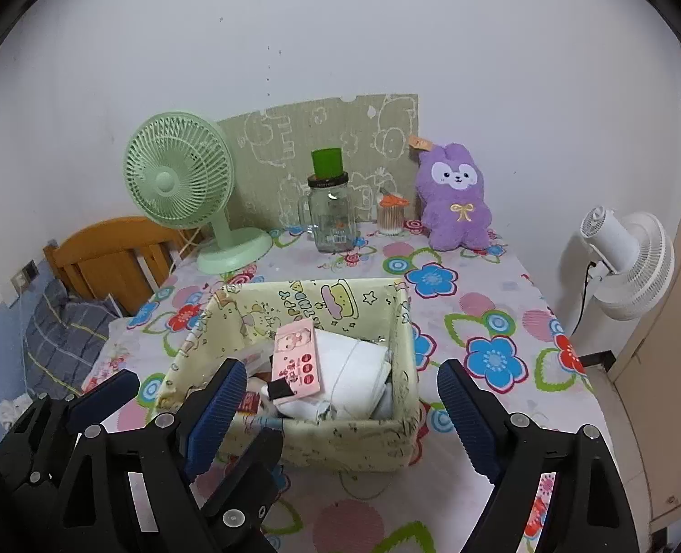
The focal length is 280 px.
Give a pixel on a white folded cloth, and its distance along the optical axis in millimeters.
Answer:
[357,372], 217 millimeters

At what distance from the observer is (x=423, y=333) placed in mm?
328

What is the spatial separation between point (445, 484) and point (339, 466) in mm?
94

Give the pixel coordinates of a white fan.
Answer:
(625, 268)

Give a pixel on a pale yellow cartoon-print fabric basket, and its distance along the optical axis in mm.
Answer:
(344, 440), 148 mm

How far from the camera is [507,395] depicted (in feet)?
0.769

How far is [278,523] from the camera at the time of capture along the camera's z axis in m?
0.161

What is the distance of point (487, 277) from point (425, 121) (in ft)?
1.103

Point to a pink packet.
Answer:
(298, 363)

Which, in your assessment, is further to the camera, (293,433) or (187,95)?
(187,95)

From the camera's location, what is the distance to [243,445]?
0.578 feet

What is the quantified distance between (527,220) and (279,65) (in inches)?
26.36

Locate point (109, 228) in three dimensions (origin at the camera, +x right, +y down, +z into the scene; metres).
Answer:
(-0.726, -0.160, 0.649)

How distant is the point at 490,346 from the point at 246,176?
0.587 meters

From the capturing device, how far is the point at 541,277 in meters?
0.658

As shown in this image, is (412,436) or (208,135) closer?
(412,436)

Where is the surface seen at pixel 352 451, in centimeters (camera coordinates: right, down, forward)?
(0.8, 11.6, 16.0)

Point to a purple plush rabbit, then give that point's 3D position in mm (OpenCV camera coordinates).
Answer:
(455, 195), at (204, -146, 455)

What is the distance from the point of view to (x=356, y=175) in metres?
0.575

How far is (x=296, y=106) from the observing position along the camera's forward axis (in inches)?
19.57

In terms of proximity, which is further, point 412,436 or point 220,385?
point 412,436

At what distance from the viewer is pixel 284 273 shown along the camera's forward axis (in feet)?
1.581
